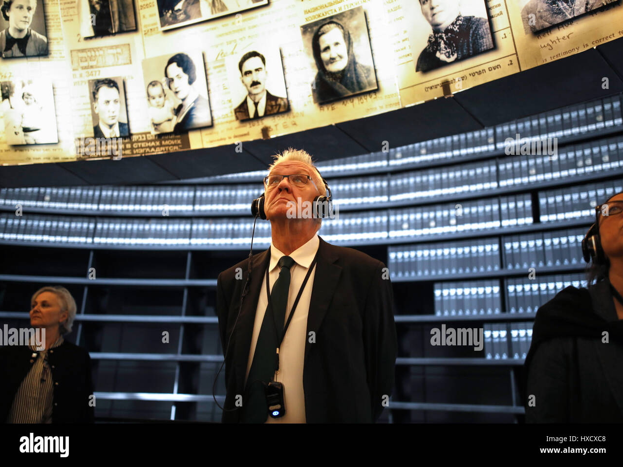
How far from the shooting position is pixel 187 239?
4874 mm

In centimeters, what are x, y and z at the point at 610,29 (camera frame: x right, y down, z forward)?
(79, -54, 136)

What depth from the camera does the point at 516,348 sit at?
3776 mm

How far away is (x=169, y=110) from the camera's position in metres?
2.09

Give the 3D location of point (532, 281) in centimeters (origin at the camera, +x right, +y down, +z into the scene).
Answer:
(164, 36, 383)

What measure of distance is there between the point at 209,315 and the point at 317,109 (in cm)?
354

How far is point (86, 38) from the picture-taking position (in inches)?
86.8

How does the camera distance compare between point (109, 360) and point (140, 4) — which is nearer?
point (140, 4)

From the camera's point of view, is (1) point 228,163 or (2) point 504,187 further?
(2) point 504,187

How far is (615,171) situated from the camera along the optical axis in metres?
3.60

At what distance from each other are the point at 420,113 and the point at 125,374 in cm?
428

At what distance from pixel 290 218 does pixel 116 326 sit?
4280mm

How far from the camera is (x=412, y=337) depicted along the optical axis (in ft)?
15.1

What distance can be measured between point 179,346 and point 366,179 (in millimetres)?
2261

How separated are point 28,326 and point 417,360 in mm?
3649

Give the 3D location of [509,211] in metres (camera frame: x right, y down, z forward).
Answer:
(1.54, -0.17, 4.02)

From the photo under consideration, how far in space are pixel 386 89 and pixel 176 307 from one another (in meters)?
3.93

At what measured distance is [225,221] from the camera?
488 centimetres

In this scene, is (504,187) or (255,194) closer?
(504,187)

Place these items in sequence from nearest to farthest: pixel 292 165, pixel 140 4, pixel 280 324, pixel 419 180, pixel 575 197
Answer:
pixel 280 324, pixel 292 165, pixel 140 4, pixel 575 197, pixel 419 180

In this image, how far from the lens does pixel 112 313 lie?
16.7ft

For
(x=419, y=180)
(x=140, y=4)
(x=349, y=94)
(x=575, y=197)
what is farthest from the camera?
(x=419, y=180)

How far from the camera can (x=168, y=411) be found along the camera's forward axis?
4851 millimetres
